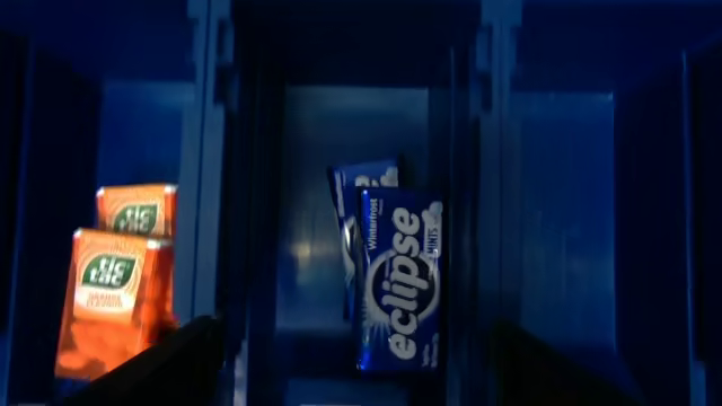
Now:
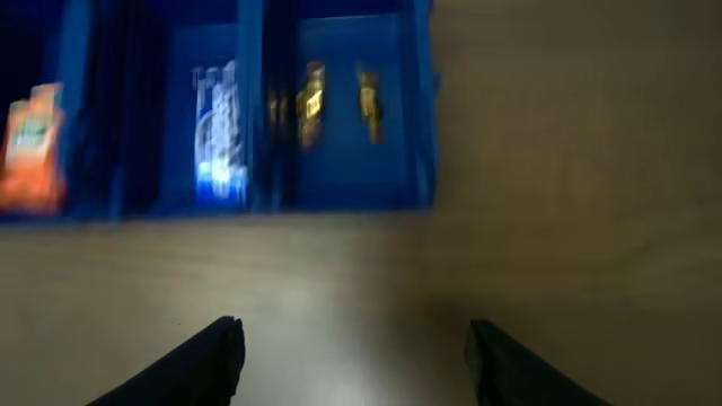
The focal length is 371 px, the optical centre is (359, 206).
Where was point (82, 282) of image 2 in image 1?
out of view
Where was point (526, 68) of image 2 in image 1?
out of view
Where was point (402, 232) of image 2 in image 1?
out of view
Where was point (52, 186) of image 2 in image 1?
hidden
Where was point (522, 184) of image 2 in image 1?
out of view
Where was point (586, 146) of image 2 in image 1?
out of view
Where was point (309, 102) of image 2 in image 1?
hidden
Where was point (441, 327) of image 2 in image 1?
out of view
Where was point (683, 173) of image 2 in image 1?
out of view
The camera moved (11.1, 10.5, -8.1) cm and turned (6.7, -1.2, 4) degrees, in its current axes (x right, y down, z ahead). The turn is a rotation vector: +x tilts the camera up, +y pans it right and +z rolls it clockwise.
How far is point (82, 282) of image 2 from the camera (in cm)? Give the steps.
Match in image 1: out of view, so can't triangulate
Depth by eye ≈ 26.1 cm
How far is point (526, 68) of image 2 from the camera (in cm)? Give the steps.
Match in image 1: out of view, so can't triangulate
Depth by eye ≈ 28.1 cm
